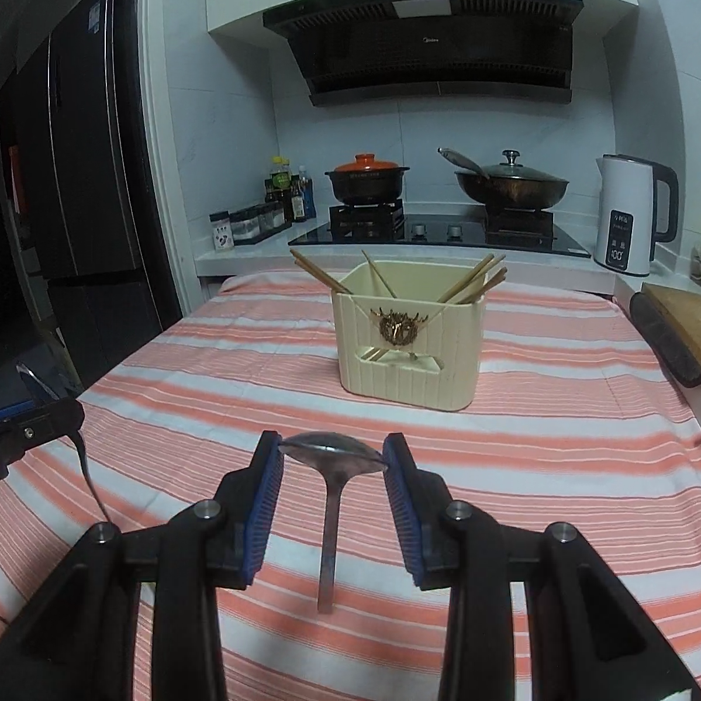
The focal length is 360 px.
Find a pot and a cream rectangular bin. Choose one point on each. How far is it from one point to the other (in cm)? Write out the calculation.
Pot: pixel (368, 179), depth ~ 89.2 cm
Cream rectangular bin: pixel (377, 361), depth ~ 39.3 cm
Gap in the image plane ~ 46.5 cm
Depth gap = 89.2 - 39.3 = 49.9 cm
Total distance = sqrt(gap in the image plane**2 + depth gap**2) = sqrt(46.5**2 + 49.9**2) = 68.2 cm
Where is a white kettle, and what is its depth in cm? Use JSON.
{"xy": [628, 235], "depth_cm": 50.1}
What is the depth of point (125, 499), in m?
0.294
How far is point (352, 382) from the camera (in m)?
0.414
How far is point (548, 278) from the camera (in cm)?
61.3
